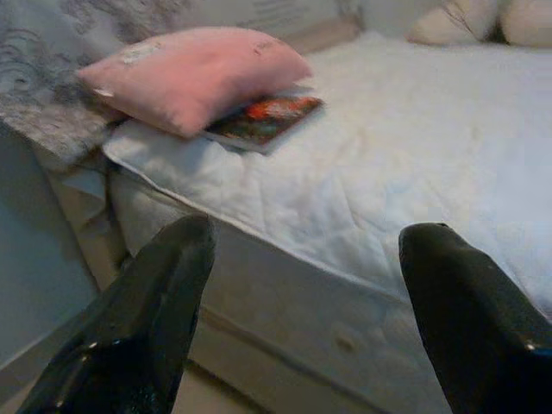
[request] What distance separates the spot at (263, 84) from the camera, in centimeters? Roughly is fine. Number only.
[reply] 66
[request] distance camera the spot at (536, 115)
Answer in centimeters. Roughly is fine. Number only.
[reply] 61
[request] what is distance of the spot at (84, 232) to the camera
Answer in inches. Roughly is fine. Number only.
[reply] 30
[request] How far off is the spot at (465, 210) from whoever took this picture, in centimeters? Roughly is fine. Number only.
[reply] 40
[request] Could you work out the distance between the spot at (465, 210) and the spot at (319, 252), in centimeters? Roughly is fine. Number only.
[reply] 18
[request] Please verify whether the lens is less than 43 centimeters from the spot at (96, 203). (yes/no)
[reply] no
